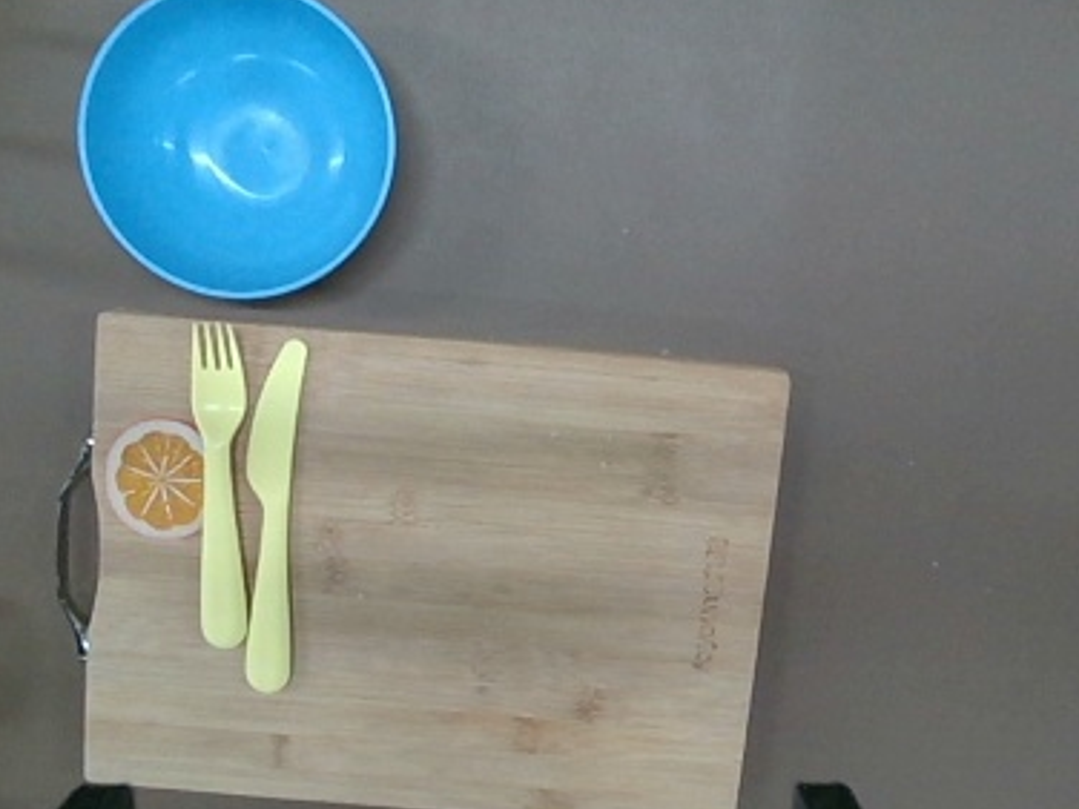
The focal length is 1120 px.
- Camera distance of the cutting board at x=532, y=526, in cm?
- Maybe 54.0 centimetres.
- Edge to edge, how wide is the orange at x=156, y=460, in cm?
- Looks like 4.6 centimetres.
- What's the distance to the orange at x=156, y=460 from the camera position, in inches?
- Estimated at 20.8 inches.
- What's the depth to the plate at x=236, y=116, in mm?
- 508 millimetres.
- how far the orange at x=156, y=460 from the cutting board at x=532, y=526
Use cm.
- roughly 18.2 centimetres
